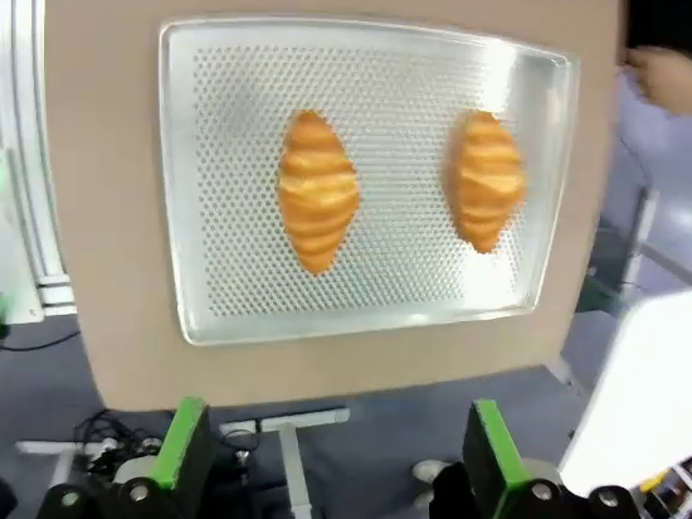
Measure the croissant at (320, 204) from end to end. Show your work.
Actual size ≈ 14.1 cm
Edges: (307, 112), (329, 267)
Size in pixels = √((329 - 307)² + (267 - 112)²) = 157 px
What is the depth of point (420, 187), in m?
0.435
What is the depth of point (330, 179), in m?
0.365
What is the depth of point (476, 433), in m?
0.122
